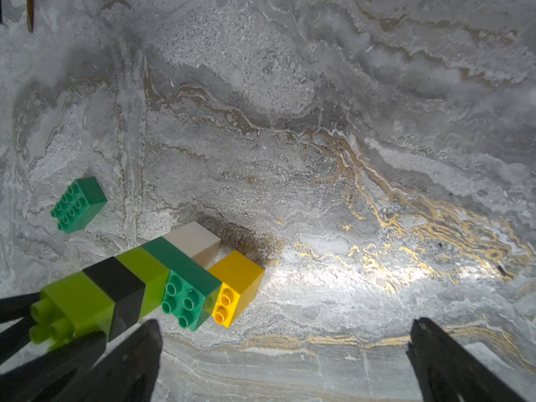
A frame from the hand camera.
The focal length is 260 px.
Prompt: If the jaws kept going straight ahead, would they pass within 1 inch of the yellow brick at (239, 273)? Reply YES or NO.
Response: NO

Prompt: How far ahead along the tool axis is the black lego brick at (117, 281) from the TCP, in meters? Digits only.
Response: 0.056

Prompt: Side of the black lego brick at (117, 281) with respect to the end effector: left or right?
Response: left

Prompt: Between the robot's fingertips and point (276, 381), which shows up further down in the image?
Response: point (276, 381)

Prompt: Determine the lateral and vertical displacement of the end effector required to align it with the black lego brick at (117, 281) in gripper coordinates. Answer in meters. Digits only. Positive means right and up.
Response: [-0.110, -0.033]

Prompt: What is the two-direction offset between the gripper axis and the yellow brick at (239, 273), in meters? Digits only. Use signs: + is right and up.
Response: [-0.042, -0.059]

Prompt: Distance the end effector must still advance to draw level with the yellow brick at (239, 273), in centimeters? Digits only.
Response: 9.0

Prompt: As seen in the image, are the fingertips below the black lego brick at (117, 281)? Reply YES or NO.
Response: YES

